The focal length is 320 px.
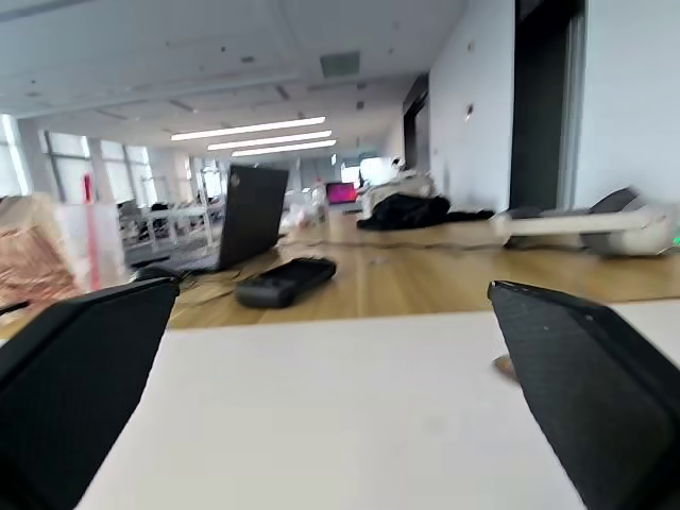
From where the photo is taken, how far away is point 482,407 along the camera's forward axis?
0.23 m

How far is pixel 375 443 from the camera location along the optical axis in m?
0.21

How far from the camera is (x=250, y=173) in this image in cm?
74.0

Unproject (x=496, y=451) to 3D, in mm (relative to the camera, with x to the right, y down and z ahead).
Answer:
(93, 107, 193)

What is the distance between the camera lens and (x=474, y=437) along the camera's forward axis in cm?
20.5

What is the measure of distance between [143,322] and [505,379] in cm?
26.5

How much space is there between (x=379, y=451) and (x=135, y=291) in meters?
0.18

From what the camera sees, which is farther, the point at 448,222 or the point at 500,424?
the point at 448,222

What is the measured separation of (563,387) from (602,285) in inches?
18.84

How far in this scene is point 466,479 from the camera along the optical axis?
176 mm

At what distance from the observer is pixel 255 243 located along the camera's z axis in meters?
0.87

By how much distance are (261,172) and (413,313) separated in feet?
1.89

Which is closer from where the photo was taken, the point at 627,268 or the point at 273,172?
the point at 627,268

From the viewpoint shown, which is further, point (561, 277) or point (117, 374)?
point (561, 277)

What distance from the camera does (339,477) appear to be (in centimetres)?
18.9

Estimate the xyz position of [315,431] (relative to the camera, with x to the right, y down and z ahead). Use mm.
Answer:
(-19, 112, 227)

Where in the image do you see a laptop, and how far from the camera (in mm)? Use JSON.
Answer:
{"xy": [250, 213], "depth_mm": 799}

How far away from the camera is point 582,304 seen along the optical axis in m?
0.06
